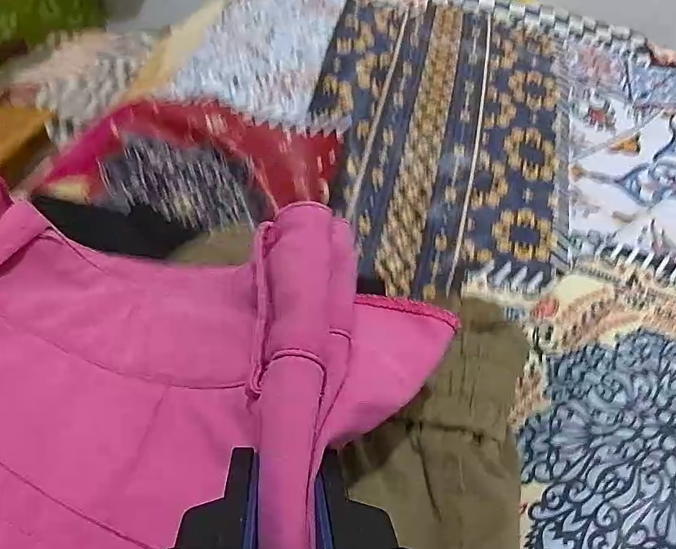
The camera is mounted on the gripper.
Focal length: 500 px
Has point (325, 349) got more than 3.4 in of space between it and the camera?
Yes.
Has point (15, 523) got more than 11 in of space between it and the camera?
No.
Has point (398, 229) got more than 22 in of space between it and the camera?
No.
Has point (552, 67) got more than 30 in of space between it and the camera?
No.
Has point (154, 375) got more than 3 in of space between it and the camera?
Yes.
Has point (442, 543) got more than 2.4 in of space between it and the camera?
Yes.
